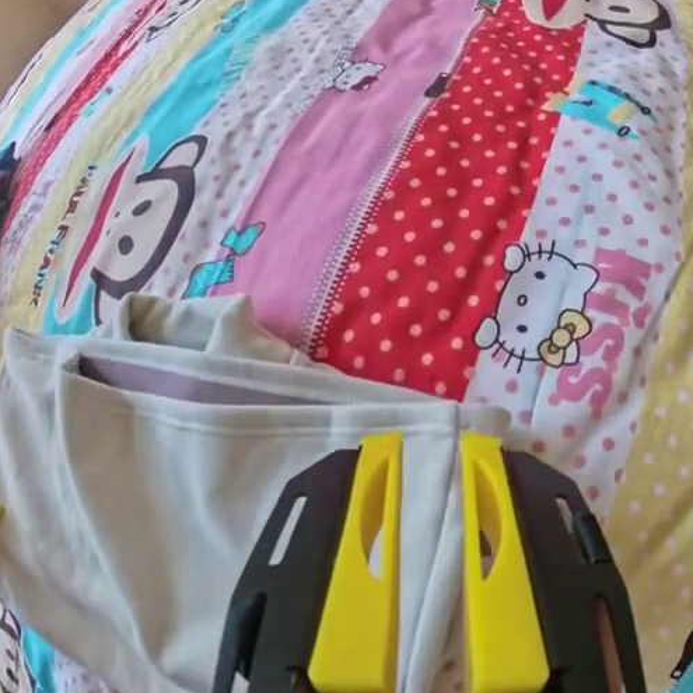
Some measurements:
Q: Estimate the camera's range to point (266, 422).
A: I'd estimate 9.0 in.
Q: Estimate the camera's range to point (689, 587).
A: I'd estimate 5.8 in.
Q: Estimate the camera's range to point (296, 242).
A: I'd estimate 11.6 in.
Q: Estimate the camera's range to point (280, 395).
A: I'd estimate 9.2 in.
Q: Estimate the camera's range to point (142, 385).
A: I'd estimate 10.5 in.
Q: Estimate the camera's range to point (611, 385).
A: I'd estimate 7.7 in.
